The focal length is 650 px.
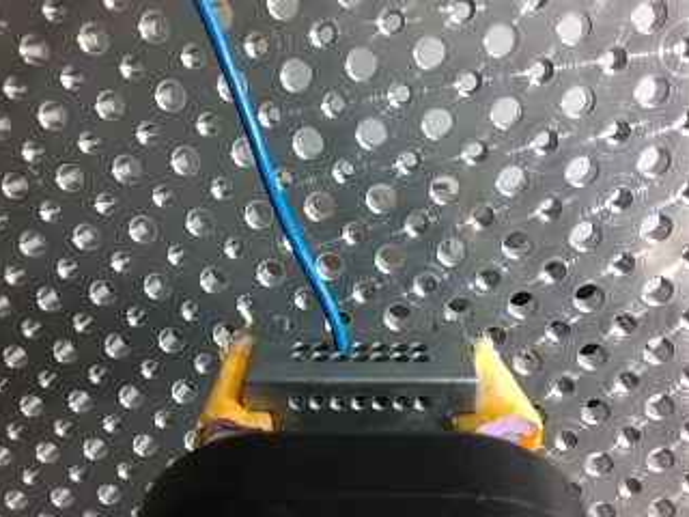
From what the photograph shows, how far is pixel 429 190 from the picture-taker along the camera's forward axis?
201 mm

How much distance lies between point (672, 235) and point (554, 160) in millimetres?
43

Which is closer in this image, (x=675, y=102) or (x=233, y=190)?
(x=675, y=102)

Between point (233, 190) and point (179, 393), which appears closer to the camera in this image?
point (233, 190)

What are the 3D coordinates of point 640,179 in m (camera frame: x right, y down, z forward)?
(0.087, -0.023, 0.192)

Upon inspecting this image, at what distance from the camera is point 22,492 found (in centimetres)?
25.4

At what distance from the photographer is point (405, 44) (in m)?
0.190

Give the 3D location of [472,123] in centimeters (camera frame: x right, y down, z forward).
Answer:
(3.8, -4.0, 19.4)

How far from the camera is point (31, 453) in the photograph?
248 mm

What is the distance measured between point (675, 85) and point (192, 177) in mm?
146

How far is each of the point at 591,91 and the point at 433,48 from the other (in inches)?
1.84

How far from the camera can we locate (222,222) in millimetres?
212

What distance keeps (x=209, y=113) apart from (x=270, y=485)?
14.9 centimetres

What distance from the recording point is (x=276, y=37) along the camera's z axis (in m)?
0.194

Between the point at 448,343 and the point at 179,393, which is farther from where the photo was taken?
the point at 179,393

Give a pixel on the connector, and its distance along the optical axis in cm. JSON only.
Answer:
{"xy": [360, 373], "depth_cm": 11.4}

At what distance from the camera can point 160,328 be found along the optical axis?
226 mm

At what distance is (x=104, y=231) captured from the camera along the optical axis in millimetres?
219
